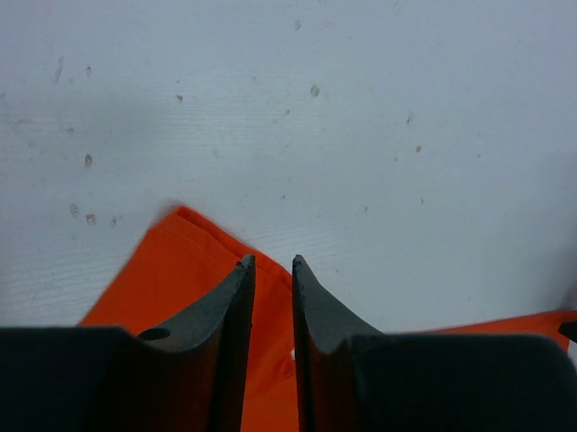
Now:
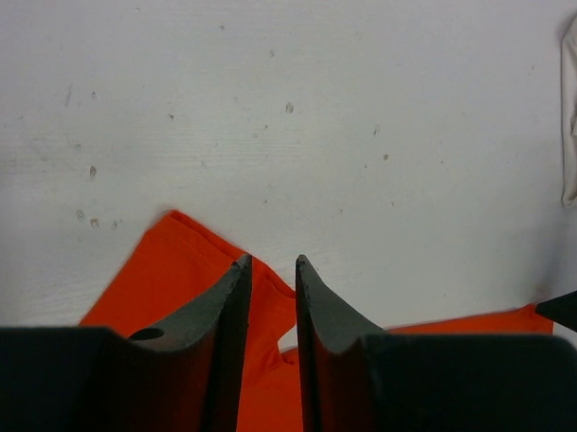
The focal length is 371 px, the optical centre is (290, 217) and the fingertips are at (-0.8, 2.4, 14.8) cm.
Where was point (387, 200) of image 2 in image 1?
[417, 197]
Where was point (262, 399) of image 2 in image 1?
[275, 406]
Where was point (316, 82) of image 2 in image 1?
[346, 61]
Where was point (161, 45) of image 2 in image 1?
[169, 11]
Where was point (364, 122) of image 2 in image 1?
[396, 109]
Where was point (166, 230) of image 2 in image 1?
[172, 229]
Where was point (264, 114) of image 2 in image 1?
[286, 97]
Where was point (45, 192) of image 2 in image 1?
[33, 184]
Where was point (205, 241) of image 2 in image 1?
[214, 240]
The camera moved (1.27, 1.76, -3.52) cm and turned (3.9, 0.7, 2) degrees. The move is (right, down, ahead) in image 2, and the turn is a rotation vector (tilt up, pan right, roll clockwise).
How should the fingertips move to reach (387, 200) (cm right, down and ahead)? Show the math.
Match in image 1: (417, 197)
Lens distortion: small
Without the rotation = (417, 197) rotated by (-3.9, -0.7, -2) degrees = (411, 218)
Parallax in x = 411 - 387 = 24 px
Pixels from centre = 411 - 290 = 121 px
Depth = (focal length · move right - pixels from centre · move ahead) / parallax = (371 · 1.27 - 121 · (-3.52)) / 24 = (471.17 - (-425.92)) / 24 = 897.09 / 24 = 37.4 cm
Right of the camera = (x - centre x) · depth / focal length = (387 - 290) · 37.4 / 371 = 9.8 cm
Down from the camera = (y - centre y) · depth / focal length = (200 - 217) · 37.4 / 371 = -1.7 cm
Offset = (right, down, depth) - fingertips = (9.8, -1.7, 37.4) - (-0.8, 2.4, 14.8) = (10.6, -4.1, 22.6) cm
Would closing now pinch that exact spot? no
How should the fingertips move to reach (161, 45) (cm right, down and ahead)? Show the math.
Match in image 1: (169, 11)
Lens distortion: small
Without the rotation = (169, 11) rotated by (-3.9, -0.7, -2) degrees = (162, 46)
Parallax in x = 162 - 161 = 1 px, too small to triangulate
Depth by eye ≈ 27.0 cm
Right of the camera ≈ -9.5 cm
Down from the camera ≈ -12.7 cm
Offset = (right, down, depth) - fingertips = (-9.5, -12.7, 27.0) - (-0.8, 2.4, 14.8) = (-8.7, -15.1, 12.2) cm
Would closing now pinch that exact spot? no
